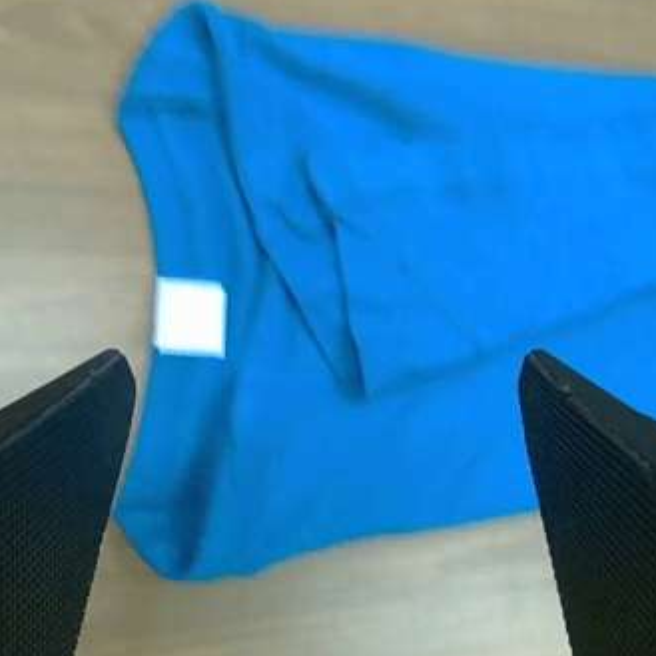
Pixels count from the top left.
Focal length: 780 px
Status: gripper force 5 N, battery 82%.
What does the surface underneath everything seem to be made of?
It seems to be made of wood or a wood-look material.
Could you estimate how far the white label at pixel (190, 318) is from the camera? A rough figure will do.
28 cm.
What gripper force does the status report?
The status reports a gripper force of 5 N.
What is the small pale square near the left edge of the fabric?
It looks like a white label or tag on the garment.
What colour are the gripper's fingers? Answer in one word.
Black
